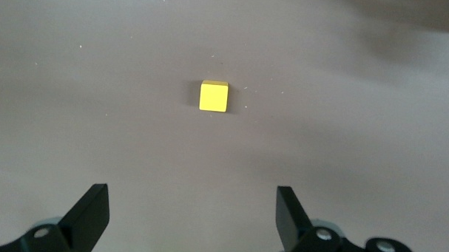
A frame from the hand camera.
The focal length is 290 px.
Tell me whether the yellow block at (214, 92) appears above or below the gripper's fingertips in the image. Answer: above
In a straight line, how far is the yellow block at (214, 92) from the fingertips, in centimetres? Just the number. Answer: 36.3
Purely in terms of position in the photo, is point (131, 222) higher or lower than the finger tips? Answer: lower
